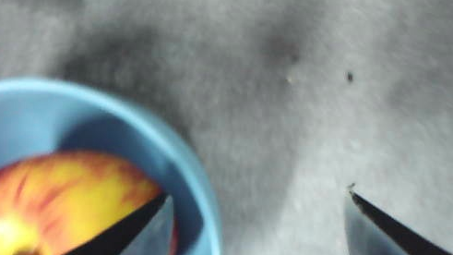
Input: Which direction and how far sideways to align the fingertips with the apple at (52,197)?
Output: 0.066 m to the left or so.
